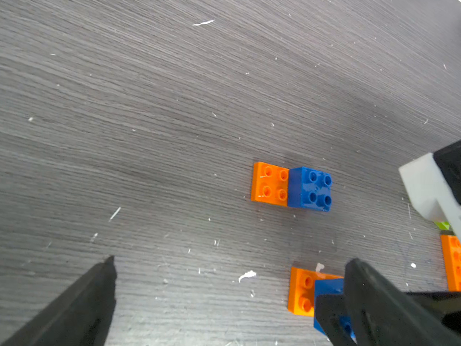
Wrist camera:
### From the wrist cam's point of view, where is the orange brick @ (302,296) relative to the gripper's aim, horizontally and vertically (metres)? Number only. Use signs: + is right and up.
0.067, -0.117

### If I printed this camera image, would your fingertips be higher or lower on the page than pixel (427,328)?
Higher

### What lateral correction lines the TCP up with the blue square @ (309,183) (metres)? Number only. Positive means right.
0.074

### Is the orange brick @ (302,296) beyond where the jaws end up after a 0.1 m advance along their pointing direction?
No

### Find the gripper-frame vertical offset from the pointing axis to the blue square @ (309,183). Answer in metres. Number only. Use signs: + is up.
-0.040

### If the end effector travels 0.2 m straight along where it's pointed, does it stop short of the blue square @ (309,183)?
No

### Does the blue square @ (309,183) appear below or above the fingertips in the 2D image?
Above

